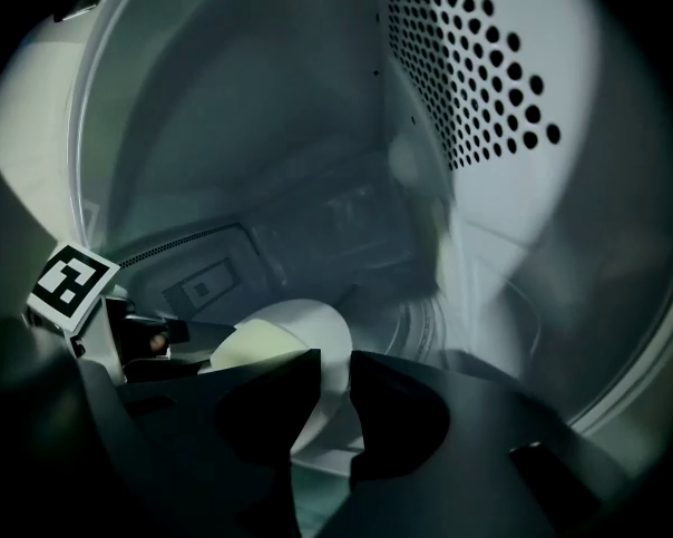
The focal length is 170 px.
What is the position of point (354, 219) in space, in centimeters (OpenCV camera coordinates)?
(3.0, -7.9, 26.6)

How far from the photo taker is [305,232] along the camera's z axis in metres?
0.29

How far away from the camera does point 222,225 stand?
10.21 inches

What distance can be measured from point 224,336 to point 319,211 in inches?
8.84

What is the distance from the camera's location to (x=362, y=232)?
27.1 centimetres

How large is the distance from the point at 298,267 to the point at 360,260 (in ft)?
0.41

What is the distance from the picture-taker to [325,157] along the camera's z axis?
0.673ft

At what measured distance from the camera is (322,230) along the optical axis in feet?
0.94

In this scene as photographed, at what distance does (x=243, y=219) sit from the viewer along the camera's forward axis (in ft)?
0.96

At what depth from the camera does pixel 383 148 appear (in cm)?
19.9

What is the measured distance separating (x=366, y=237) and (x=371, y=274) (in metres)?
0.06

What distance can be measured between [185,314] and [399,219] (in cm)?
34.8

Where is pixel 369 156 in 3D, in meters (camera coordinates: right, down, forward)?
(0.047, -0.163, 0.215)

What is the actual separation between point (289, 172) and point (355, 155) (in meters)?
0.10

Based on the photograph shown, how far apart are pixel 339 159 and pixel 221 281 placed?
0.27m

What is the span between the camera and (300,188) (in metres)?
0.26

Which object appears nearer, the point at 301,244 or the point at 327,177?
the point at 327,177

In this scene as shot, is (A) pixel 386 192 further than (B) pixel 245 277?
No

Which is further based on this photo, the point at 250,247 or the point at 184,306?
the point at 250,247

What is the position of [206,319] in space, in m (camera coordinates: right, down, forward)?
(-0.199, 0.077, 0.217)

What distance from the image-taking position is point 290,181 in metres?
0.24
